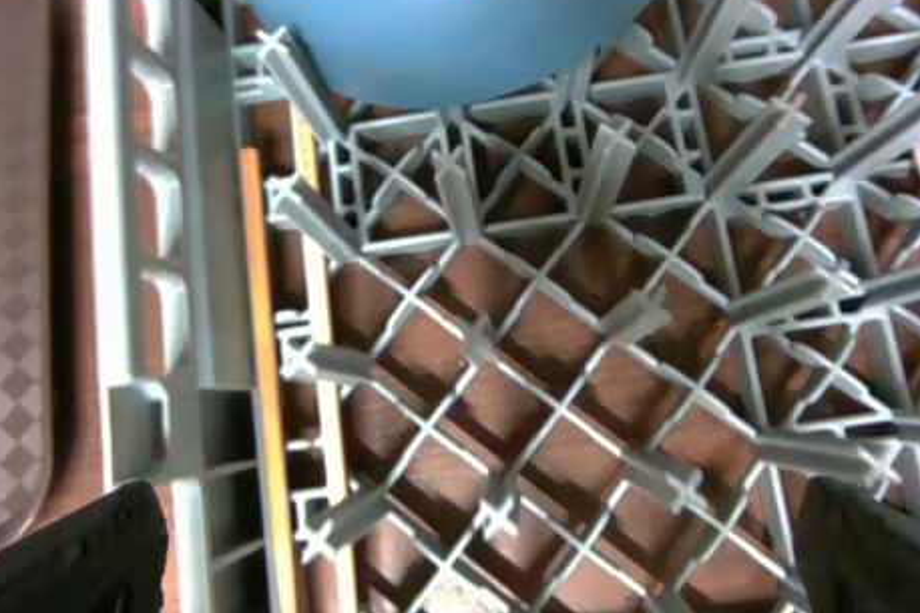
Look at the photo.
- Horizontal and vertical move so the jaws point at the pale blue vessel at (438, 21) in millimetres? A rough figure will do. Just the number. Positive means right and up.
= -9, 65
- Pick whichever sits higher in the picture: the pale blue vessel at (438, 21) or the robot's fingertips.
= the pale blue vessel at (438, 21)
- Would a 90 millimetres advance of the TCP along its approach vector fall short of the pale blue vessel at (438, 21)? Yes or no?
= yes
